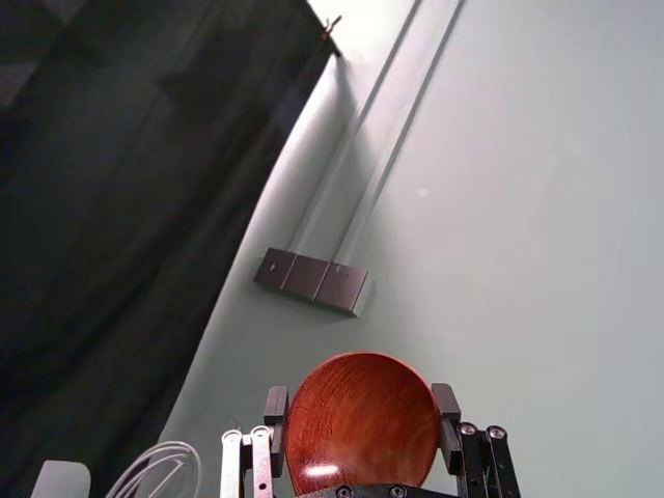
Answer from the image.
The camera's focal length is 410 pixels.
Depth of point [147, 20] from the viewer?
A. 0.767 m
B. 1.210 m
A
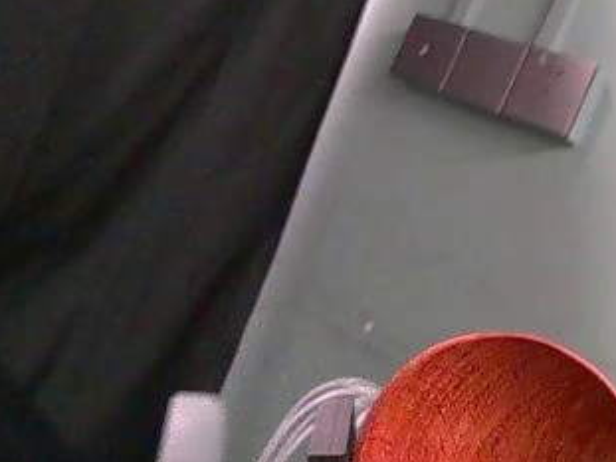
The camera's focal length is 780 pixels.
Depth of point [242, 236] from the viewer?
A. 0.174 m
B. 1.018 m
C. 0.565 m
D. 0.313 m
B
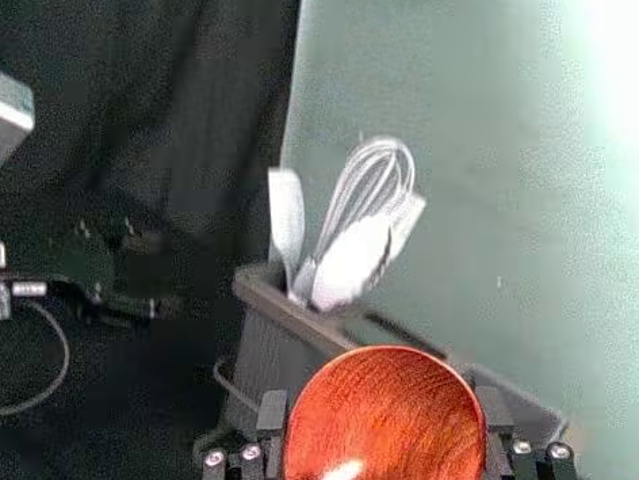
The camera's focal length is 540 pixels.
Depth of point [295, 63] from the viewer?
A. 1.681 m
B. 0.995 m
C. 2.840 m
B
